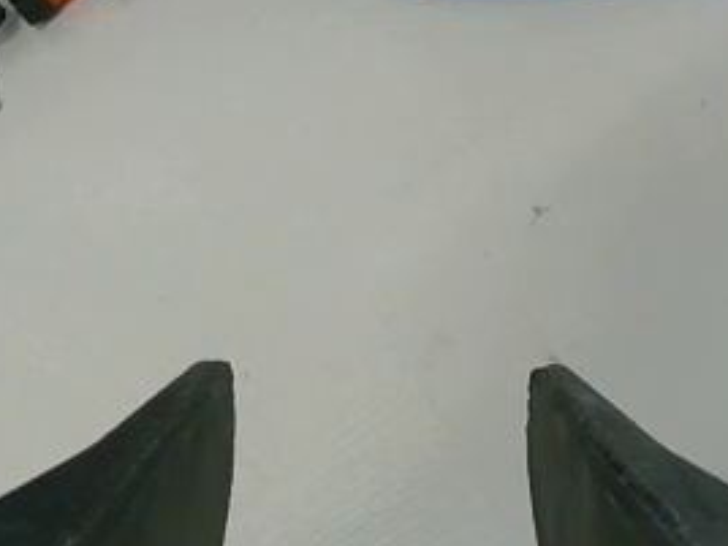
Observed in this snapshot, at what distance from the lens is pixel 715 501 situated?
9.4cm

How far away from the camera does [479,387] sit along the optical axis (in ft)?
1.287

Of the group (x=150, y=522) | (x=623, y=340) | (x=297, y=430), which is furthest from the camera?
(x=297, y=430)

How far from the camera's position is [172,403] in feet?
0.417

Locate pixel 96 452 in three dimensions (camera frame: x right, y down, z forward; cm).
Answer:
(-2.7, 1.8, 10.8)

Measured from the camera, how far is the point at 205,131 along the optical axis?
0.492 metres

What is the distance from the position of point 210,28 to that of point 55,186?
0.107 m

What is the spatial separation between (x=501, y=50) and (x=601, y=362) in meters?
0.147

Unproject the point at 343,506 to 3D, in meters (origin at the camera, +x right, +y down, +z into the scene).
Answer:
(-0.007, 0.086, 0.393)

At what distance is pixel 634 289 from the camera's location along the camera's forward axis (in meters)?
0.385

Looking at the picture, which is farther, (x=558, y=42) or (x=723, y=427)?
(x=558, y=42)

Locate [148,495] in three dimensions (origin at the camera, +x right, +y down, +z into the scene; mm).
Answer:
(-20, 20, 98)

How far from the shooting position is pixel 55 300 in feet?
1.591

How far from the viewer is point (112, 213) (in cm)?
49.3

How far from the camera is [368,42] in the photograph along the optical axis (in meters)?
0.478

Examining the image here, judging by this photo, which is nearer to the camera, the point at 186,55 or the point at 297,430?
the point at 297,430

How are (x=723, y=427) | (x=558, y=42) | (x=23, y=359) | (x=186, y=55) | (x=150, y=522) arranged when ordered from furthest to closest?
(x=186, y=55) > (x=23, y=359) > (x=558, y=42) > (x=723, y=427) > (x=150, y=522)

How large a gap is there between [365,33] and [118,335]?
0.173m

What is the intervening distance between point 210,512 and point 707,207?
29.9 centimetres

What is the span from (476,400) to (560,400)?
0.864 ft

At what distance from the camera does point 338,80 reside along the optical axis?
0.475 m

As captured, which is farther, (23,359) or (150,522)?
(23,359)

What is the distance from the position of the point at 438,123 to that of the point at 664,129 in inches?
3.66
